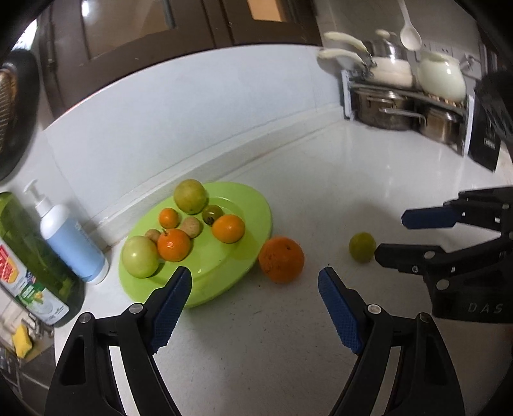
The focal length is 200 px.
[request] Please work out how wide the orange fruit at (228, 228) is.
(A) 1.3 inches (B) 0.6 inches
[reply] A
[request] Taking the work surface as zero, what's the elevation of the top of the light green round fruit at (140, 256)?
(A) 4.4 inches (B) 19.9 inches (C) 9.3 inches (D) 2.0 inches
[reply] D
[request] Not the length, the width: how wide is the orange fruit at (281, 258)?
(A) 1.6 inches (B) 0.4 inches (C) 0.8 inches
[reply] A
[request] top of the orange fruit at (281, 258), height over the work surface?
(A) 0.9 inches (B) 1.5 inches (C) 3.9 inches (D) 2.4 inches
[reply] B
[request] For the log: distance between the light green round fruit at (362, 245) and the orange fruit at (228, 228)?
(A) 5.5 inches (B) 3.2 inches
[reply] A
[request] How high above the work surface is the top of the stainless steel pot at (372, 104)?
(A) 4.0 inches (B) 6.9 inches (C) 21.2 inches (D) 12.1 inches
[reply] A
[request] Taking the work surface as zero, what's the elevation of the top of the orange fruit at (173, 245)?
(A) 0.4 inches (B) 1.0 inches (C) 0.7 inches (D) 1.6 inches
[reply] D
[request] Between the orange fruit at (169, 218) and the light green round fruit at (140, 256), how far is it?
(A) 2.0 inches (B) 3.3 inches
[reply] B
